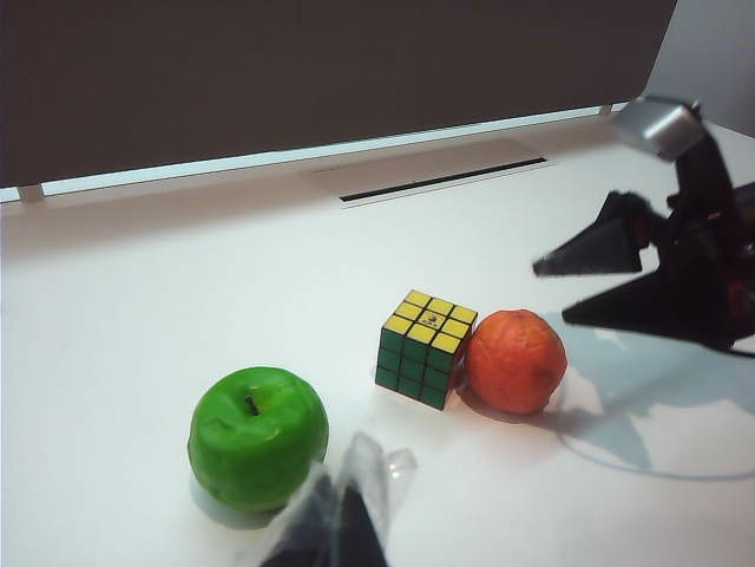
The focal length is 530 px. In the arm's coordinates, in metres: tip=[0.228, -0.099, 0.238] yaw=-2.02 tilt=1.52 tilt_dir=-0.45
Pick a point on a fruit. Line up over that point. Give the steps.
Fruit: pixel (257, 434)
Where the gripper would land: below the image
Error right in the image ≈ -0.056 m
Error up in the image ≈ 0.139 m
Image right, in the arm's axes = (cos(yaw), sin(yaw)) = (cos(-2.02), sin(-2.02)) = (-0.434, -0.901)
Image up, in the arm's axes = (-sin(yaw), cos(yaw)) = (0.901, -0.434)
Move = error right * image right + error up * image up = -0.056 * (-0.434, -0.901) + 0.139 * (0.901, -0.434) = (0.150, -0.010) m
Goal = tip + move = (0.228, -0.099) + (0.150, -0.010) = (0.378, -0.109) m
Length of the move = sqrt(0.150^2 + (-0.010)^2) = 0.150 m
Lined up to begin with (within 0.02 m)? 0.150 >= 0.02, so no
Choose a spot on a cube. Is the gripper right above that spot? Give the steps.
Cube: pixel (426, 336)
Where the gripper would land: below the image
Error right in the image ≈ 0.041 m
Error up in the image ≈ 0.245 m
Image right, in the arm's axes = (cos(yaw), sin(yaw)) = (cos(-2.02), sin(-2.02)) = (-0.434, -0.901)
Image up, in the arm's axes = (-sin(yaw), cos(yaw)) = (0.901, -0.434)
Move = error right * image right + error up * image up = 0.041 * (-0.434, -0.901) + 0.245 * (0.901, -0.434) = (0.203, -0.143) m
Goal = tip + move = (0.228, -0.099) + (0.203, -0.143) = (0.431, -0.242) m
Length of the move = sqrt(0.203^2 + (-0.143)^2) = 0.248 m
Lined up (within 0.02 m)? 0.248 >= 0.02, so no
